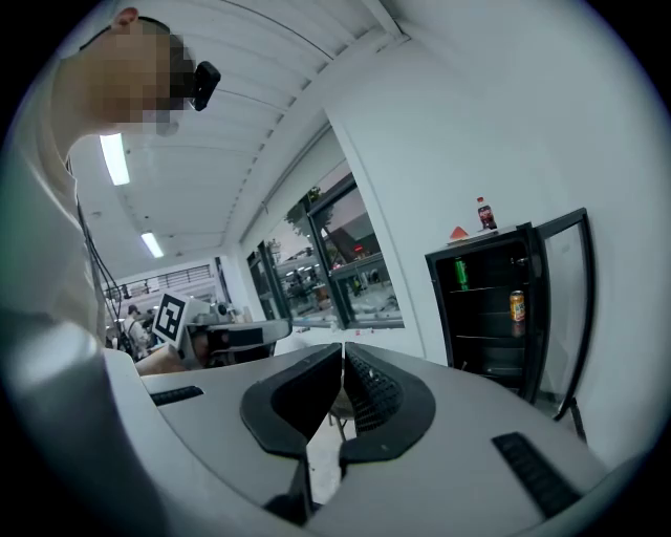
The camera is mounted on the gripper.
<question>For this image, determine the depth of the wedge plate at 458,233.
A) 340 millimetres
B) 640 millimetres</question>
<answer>B</answer>
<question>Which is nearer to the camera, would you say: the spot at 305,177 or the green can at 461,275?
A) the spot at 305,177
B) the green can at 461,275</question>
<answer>B</answer>
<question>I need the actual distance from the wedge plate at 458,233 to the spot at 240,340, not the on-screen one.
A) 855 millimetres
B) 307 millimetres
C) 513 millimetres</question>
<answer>A</answer>
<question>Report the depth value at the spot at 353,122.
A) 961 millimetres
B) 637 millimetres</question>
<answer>A</answer>
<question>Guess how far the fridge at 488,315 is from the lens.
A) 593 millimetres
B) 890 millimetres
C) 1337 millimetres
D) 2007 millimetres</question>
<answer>A</answer>
